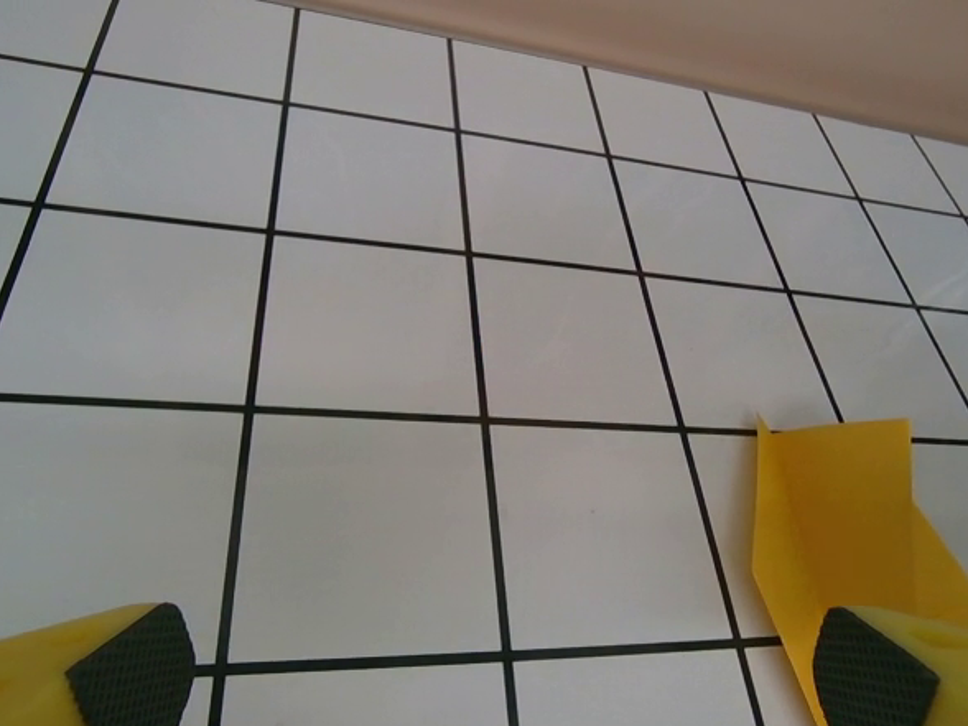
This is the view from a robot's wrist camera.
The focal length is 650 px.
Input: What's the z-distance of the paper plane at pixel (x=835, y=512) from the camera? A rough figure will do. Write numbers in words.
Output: twenty-nine centimetres
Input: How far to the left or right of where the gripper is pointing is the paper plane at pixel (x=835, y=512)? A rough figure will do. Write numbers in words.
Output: fifteen centimetres to the right
